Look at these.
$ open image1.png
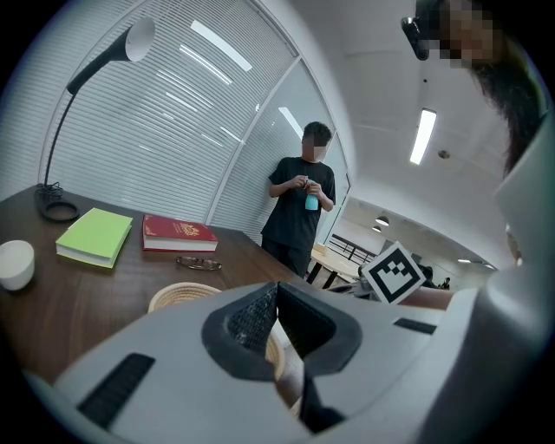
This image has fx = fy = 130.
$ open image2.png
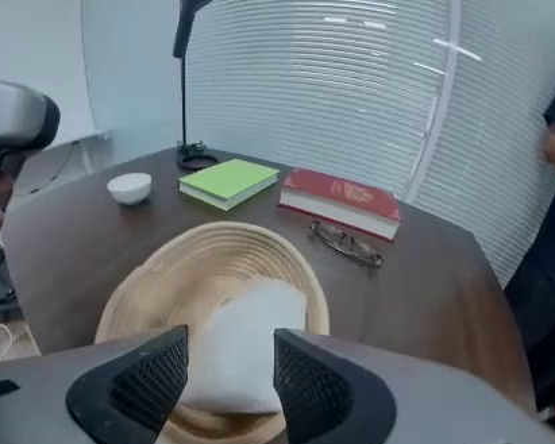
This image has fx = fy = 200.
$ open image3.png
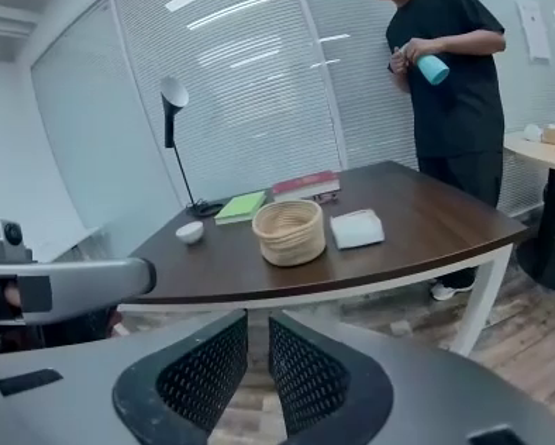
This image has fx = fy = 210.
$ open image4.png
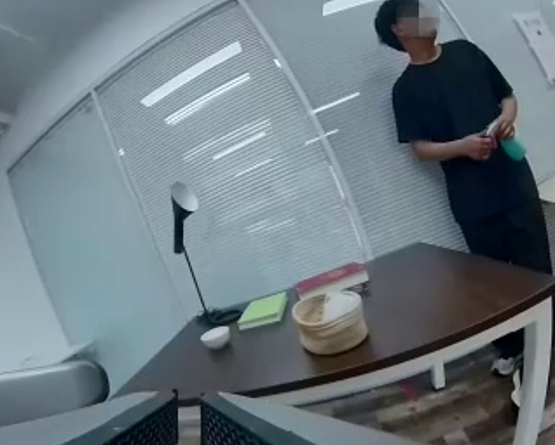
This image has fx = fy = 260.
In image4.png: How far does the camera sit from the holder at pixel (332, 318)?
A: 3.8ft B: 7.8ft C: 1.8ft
C
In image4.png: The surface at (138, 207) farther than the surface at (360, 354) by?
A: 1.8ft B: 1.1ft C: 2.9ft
C
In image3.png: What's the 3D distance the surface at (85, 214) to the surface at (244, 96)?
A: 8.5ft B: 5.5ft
B
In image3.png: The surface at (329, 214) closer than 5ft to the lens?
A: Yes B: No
A
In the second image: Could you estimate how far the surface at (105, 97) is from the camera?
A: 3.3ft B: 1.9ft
A
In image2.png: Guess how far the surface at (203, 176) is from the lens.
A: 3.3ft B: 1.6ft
B
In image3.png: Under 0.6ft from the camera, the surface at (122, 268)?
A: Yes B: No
A
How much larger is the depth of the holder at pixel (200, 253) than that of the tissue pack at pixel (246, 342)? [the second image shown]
0.3ft
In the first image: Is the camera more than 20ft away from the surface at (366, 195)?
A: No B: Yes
A
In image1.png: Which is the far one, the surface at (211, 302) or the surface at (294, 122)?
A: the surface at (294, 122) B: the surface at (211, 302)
A
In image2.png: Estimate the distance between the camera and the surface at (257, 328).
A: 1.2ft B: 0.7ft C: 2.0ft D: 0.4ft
D
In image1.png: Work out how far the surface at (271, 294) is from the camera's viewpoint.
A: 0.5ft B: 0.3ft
B
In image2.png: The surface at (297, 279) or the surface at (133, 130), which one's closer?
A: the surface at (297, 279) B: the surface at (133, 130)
A
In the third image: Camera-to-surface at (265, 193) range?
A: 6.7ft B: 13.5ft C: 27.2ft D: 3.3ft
D
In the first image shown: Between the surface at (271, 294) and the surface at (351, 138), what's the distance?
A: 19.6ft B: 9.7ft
B
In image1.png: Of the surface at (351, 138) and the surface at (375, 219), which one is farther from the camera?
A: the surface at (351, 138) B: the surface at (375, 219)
B
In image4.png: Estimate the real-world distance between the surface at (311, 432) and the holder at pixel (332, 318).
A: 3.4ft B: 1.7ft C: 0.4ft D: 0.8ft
B
